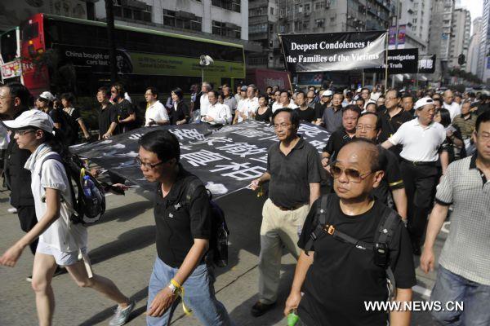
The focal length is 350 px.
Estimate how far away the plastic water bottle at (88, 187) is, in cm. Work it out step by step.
Edges: (87, 175), (89, 197)
Actual span ≈ 18.3 cm
Span in the image = √((89 - 87)² + (197 - 175)²) = 22 px
Distance from the camera = focal length × actual span / span in the image = 350 × 18.3 / 22 = 291.1 cm
